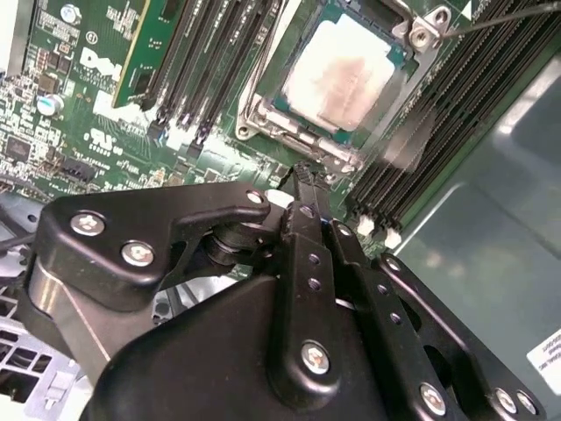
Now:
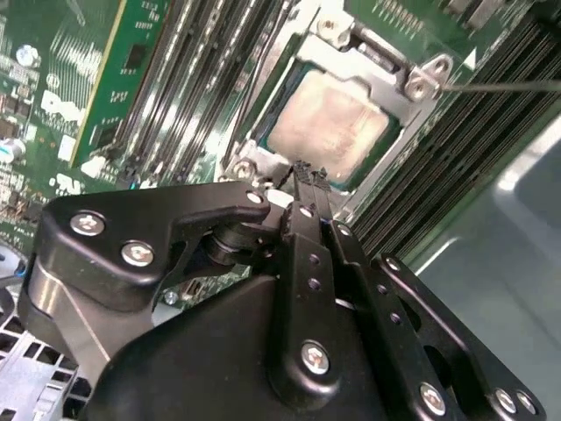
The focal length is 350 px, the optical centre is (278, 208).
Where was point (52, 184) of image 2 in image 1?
[86, 139]
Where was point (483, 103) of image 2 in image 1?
[480, 50]
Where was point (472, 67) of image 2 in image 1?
[469, 17]
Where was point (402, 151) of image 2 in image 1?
[407, 100]
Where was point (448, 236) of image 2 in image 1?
[452, 183]
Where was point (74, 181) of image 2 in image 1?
[107, 136]
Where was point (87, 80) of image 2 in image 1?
[122, 36]
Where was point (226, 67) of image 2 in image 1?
[248, 22]
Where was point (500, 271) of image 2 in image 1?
[501, 204]
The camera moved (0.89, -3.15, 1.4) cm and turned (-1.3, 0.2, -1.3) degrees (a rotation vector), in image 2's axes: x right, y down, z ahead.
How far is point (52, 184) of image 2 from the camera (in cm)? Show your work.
In image 1: (86, 139)
Lens distortion: small
Corrected for the turn = (86, 139) rotated by (1.3, -0.2, 1.3) degrees = (85, 126)
Shift in y = 126 - 184 = -58 px
Pixels from centre = 126 - 208 = -82 px
Depth = (focal length × move down - pixels from centre × move ahead) / shift = (350 × (-3.15) - (-82) × 1.4) / (-58) = (-1102.5 - (-114.8)) / (-58) = -987.7 / (-58) = 17.0 cm
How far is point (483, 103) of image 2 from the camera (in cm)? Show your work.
In image 1: (480, 50)
Lens distortion: small
Corrected for the turn = (480, 50) rotated by (1.3, -0.2, 1.3) degrees = (484, 45)
Shift in y = 45 - 103 = -58 px
Pixels from centre = 45 - 208 = -163 px
Depth = (focal length × move down - pixels from centre × move ahead) / shift = (350 × (-3.15) - (-163) × 1.4) / (-58) = (-1102.5 - (-228.2)) / (-58) = -874.3 / (-58) = 15.1 cm
